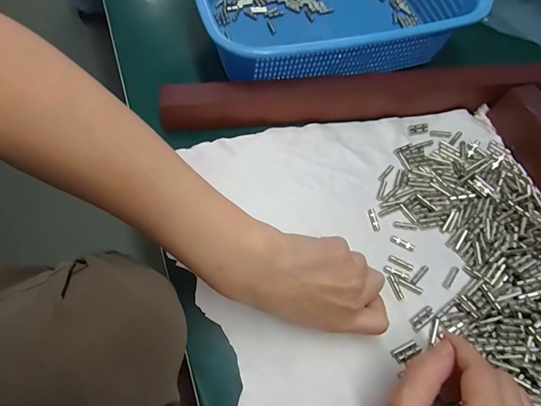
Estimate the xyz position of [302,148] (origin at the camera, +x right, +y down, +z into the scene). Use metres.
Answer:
(0.030, -0.054, 0.339)

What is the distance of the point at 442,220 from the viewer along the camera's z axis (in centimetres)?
31.5

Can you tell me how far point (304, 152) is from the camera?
0.337 meters

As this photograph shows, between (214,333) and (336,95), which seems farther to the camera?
(336,95)

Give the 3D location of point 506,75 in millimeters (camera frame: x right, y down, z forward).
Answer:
(226, -123, 349)

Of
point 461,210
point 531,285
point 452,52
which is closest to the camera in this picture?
point 531,285

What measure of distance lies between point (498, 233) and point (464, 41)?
0.837 feet

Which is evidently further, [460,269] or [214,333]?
[460,269]

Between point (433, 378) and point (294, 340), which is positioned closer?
point (433, 378)

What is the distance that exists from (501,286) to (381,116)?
18.6 centimetres

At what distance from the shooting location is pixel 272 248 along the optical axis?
20.3cm

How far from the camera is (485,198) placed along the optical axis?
1.065 ft

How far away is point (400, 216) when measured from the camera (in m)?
0.315

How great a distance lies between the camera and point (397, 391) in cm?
21.5

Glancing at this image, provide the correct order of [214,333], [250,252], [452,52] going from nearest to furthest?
[250,252] < [214,333] < [452,52]

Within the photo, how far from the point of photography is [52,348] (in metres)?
0.193

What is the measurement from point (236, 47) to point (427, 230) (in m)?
0.237

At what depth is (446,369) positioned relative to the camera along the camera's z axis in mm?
216

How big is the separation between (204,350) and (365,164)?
0.727 feet

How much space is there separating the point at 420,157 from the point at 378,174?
0.159 ft

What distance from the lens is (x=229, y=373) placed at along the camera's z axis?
9.71 inches

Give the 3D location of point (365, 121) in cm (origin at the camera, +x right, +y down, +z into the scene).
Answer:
(9.7, -8.5, 36.3)

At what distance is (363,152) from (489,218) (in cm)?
12.1
